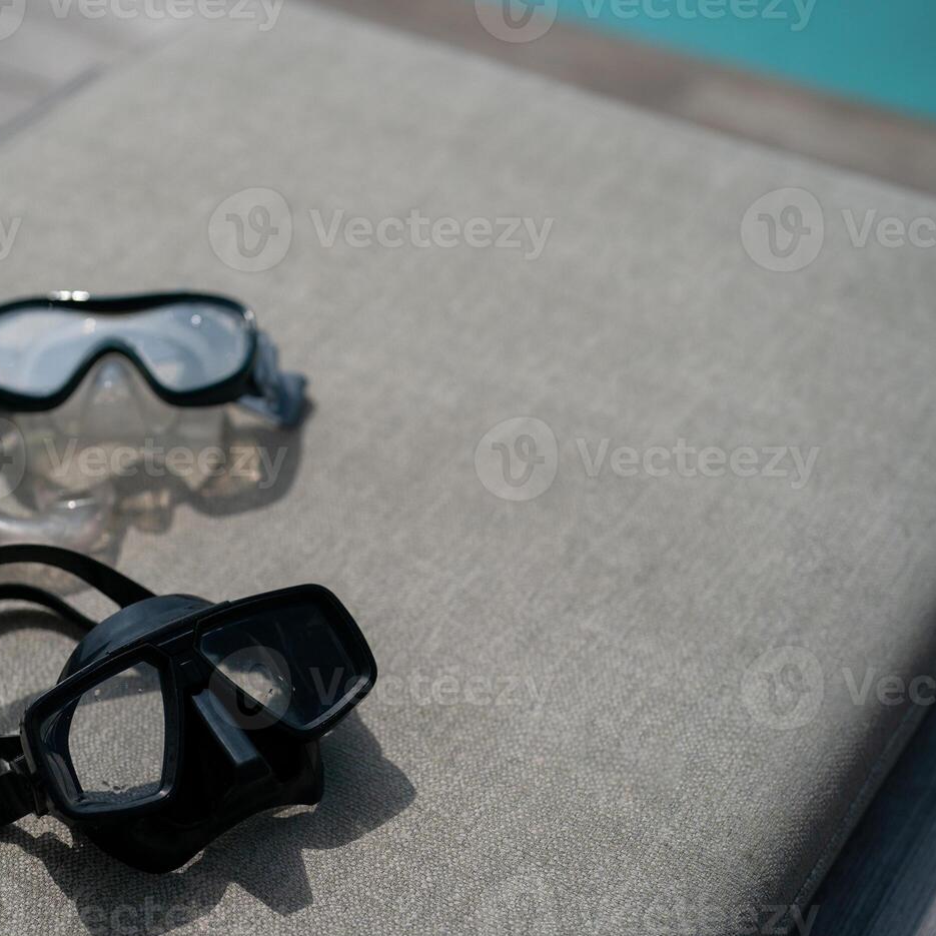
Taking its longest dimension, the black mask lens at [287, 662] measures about 8.0 cm.
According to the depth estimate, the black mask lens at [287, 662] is 90.8 cm from the camera.
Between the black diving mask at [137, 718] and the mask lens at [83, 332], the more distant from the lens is the mask lens.
